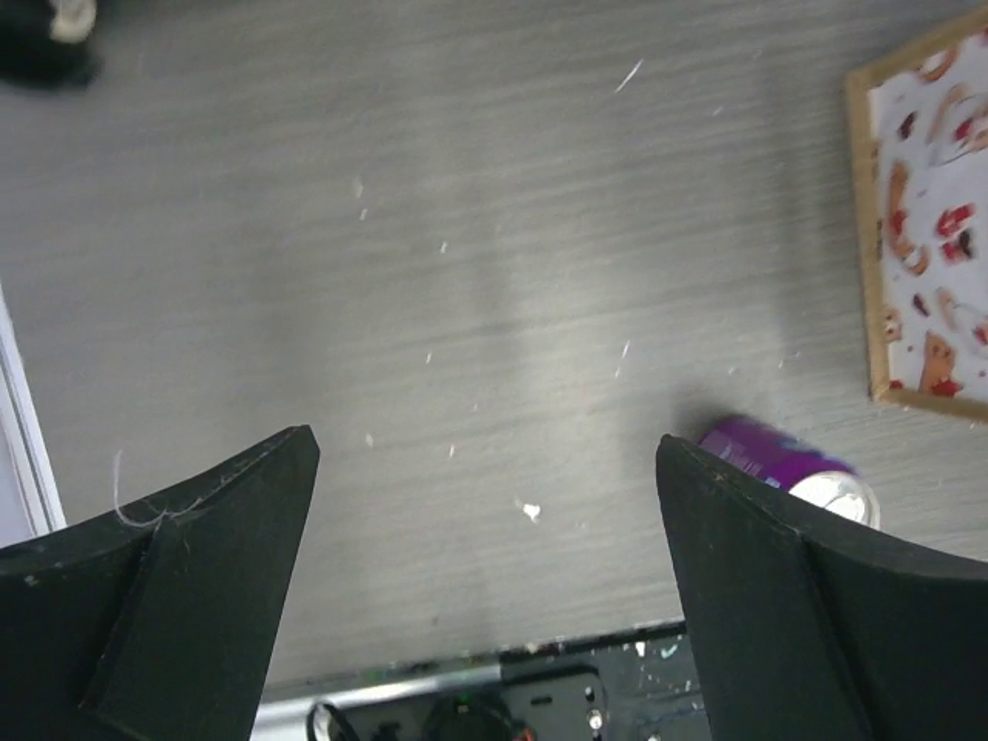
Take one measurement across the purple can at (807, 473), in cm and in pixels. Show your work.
Actual size ≈ 11.5 cm
Edges: (711, 425), (879, 510)
Size in the image = √((879 − 711)² + (510 − 425)²) = 188 px
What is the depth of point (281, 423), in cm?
41.0
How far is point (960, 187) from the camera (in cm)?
29.9
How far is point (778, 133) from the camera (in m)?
0.388
